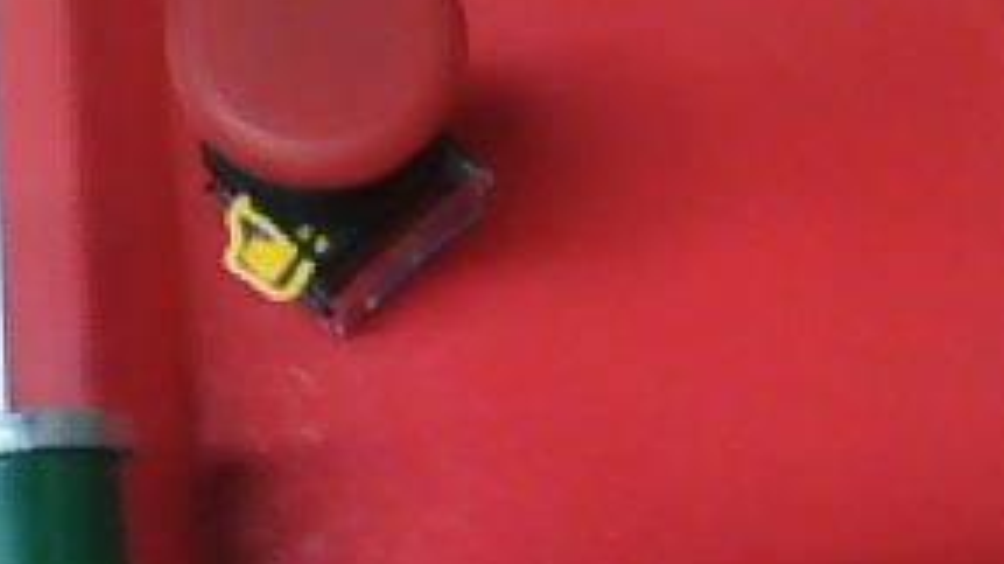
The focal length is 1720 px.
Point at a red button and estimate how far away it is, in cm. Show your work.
Position in the image: (313, 19)
Endpoints: (169, 42), (463, 42)
Size in pixels = 463 − 169 = 294 px
Actual size ≈ 3.8 cm
Distance = focal length × actual size ÷ size in pixels = 1720 × 3.8 ÷ 294 = 22.2 cm
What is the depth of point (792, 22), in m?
0.303
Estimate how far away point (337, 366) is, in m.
0.292
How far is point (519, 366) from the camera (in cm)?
29.1
